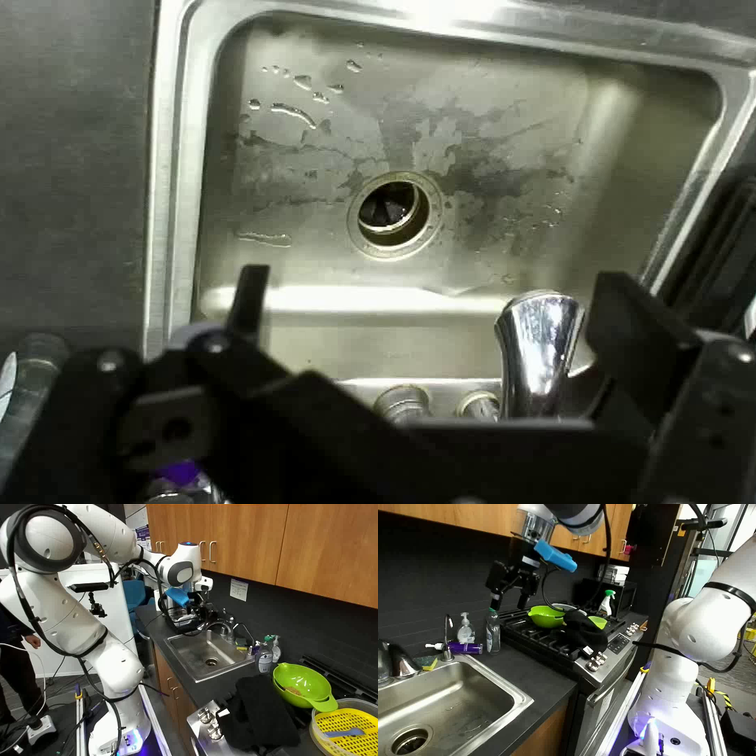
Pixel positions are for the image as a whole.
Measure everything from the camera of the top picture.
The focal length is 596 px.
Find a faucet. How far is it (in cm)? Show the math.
Location: (540, 342)
Opposite edges: (501, 356), (574, 351)
Size in the image = sqrt((574 - 501)^2 + (356 - 351)^2) = 73 px
Actual size ≈ 4.7 cm
Depth = focal length * actual size / size in the image = 596 * 4.7 / 73 = 38.4 cm
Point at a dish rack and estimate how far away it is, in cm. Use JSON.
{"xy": [727, 240], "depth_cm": 58.6}
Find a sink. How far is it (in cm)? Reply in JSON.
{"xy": [175, 163], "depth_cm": 46.4}
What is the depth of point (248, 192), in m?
0.63
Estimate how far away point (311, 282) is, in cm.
70.7
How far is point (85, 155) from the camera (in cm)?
44.9
